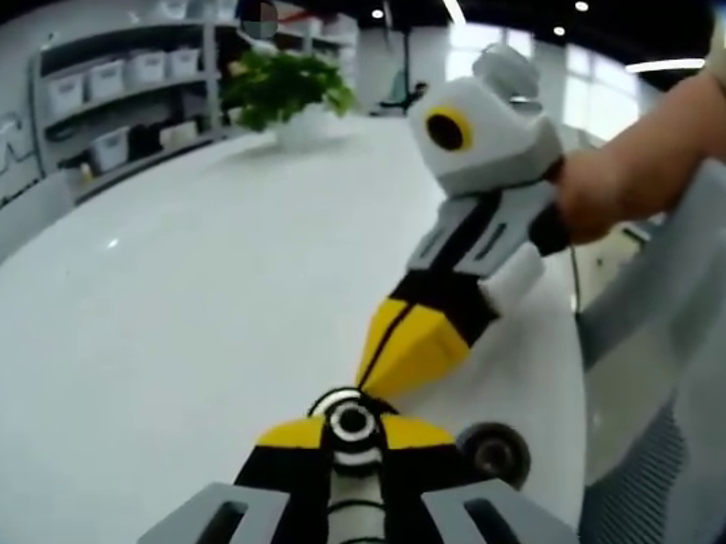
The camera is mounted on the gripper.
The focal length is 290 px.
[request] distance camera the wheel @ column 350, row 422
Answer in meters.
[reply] 0.12 m
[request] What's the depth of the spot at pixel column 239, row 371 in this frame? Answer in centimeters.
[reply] 17 cm
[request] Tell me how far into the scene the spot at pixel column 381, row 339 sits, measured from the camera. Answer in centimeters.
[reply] 13 cm
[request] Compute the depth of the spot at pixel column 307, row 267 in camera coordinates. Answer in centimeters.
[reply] 26 cm
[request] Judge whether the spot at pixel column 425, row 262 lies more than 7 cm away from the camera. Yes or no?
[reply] yes
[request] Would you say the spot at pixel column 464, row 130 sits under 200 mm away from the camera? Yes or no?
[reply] yes
